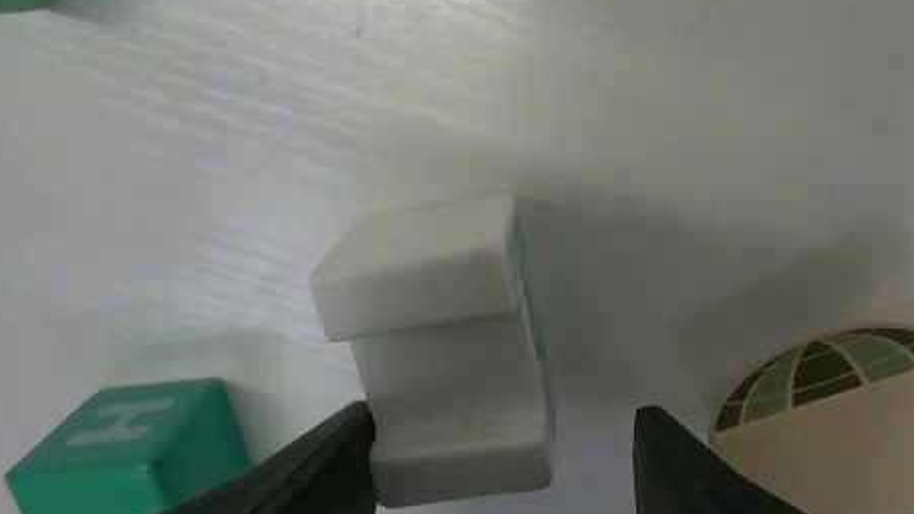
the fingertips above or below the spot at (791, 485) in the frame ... Above.
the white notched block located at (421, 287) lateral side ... Left.
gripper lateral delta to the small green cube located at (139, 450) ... Left: 0.063 m.
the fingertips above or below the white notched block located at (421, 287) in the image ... Below.
